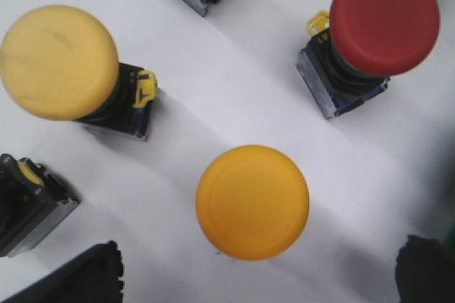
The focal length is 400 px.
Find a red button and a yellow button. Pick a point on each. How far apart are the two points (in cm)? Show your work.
Red button: pixel (382, 36), depth ≈ 13.5 cm
Yellow button: pixel (253, 196), depth ≈ 13.0 cm
Difference in the image plane ≈ 6.9 cm
Depth difference = 13.5 - 13.0 = 0.5 cm
Straight-line distance = √(difference in the image plane² + depth difference²) = √(6.9² + 0.5²) = 6.9 cm
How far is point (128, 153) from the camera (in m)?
0.20
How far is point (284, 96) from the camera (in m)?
0.21
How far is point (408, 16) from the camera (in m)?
0.14
